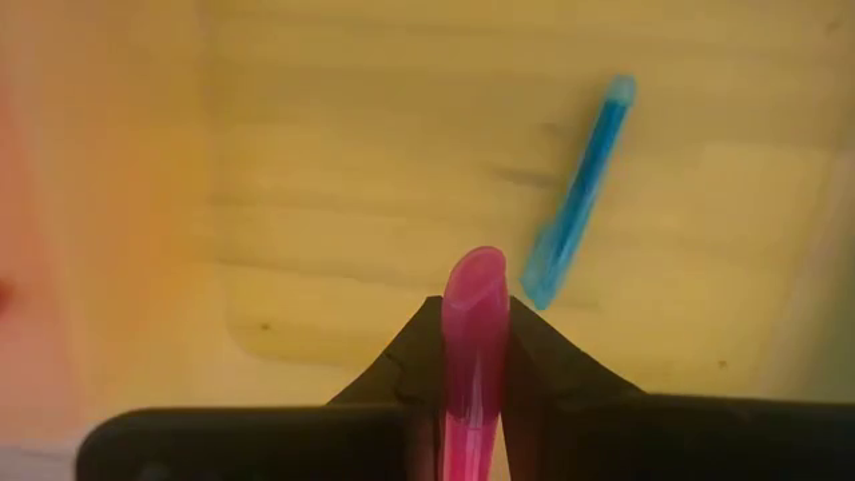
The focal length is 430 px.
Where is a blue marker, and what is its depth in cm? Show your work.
Pixel: (559, 238)
Edge pixels: (533, 299), (625, 76)
Apparent size = √((625 − 533)² + (299 − 76)²) = 241 px
Actual size ≈ 9.0 cm
Distance from the camera = focal length × actual size / apparent size = 430 × 9.0 / 241 = 16.1 cm
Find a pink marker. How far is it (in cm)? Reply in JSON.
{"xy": [478, 380], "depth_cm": 8.5}
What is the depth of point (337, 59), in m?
0.16
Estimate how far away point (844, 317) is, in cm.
17.1
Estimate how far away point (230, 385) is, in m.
0.21
